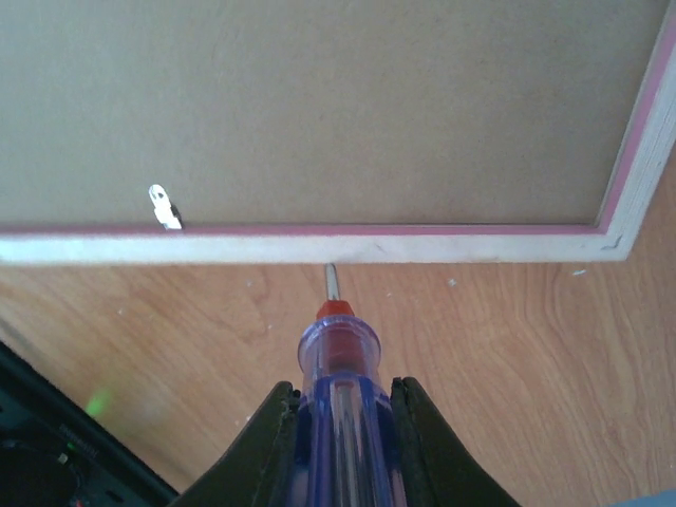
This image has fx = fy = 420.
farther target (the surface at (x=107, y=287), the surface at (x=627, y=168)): the surface at (x=107, y=287)
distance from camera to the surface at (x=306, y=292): 0.226 meters
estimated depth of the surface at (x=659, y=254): 0.218 meters
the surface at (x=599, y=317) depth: 0.239 meters
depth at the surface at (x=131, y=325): 0.236 meters
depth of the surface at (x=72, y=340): 0.241 meters
